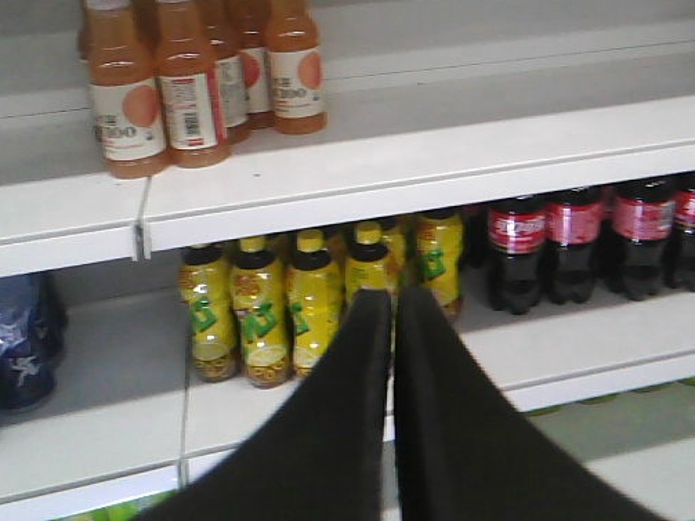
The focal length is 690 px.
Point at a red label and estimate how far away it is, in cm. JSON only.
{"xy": [516, 234], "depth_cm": 93.3}
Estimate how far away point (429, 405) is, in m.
0.081
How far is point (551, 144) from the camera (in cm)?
79.8
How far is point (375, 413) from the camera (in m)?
0.080
